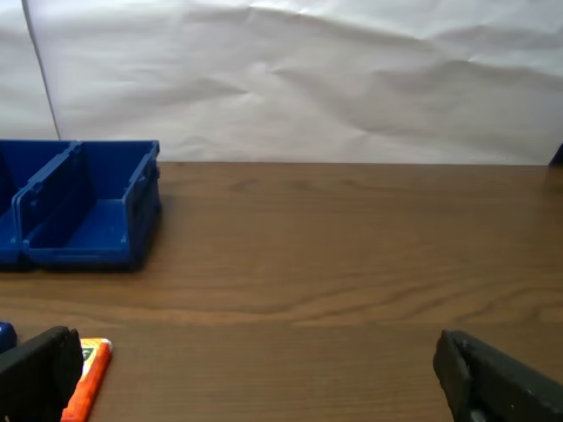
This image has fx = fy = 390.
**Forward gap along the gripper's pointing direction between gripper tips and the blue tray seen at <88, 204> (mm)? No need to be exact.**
337 millimeters

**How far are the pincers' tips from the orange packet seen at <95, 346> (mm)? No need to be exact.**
224 millimeters

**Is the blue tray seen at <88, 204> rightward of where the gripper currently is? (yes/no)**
No

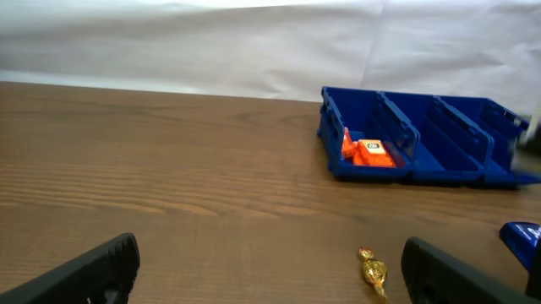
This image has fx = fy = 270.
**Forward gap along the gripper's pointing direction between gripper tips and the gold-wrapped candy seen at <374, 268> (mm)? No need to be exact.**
123 millimeters

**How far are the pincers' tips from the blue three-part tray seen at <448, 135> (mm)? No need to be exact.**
440 millimeters

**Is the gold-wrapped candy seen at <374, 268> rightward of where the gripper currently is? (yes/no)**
Yes

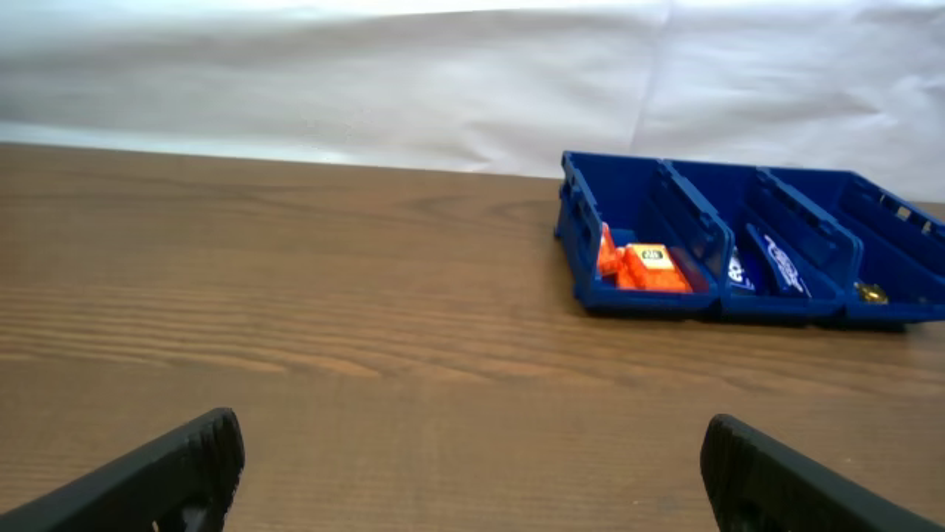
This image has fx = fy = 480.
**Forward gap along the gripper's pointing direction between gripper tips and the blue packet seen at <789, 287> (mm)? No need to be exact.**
273 millimeters

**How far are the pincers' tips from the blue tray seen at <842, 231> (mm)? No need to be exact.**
397 millimeters

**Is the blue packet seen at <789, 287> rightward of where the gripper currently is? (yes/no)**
Yes

